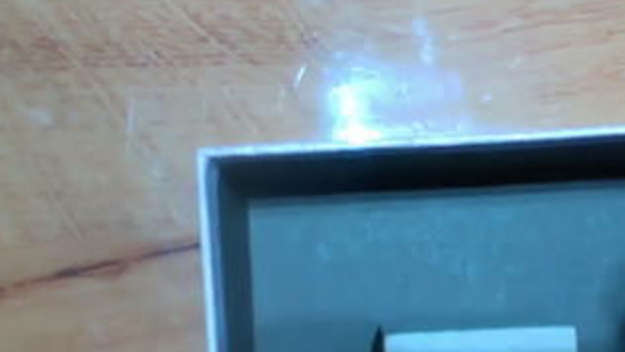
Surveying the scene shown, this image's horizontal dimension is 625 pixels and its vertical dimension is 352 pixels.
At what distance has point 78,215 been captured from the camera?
0.968 feet

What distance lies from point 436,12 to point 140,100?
0.102 meters

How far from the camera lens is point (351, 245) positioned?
0.285 metres

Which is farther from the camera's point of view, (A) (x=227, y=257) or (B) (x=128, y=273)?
(B) (x=128, y=273)

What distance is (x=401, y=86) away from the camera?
0.296m

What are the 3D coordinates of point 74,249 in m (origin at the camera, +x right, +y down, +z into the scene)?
(-0.077, 0.024, 0.294)

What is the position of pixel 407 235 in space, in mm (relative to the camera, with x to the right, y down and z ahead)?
(30, 19, 285)

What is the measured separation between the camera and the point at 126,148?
0.973ft

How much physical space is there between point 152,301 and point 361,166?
3.63 inches

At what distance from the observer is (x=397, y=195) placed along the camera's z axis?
286 millimetres

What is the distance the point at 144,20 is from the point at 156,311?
0.095 metres

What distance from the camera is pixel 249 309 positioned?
0.902ft

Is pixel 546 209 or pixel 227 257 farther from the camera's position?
pixel 546 209

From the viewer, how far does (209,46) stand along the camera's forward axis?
29.9cm

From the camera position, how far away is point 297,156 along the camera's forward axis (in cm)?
22.7

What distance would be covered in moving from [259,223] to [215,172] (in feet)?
0.190

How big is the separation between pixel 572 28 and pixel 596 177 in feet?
0.168

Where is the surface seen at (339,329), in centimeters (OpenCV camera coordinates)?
(0.8, 4.8, 28.3)

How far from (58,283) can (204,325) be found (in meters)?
0.049

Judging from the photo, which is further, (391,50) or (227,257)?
(391,50)

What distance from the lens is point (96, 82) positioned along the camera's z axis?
11.77 inches
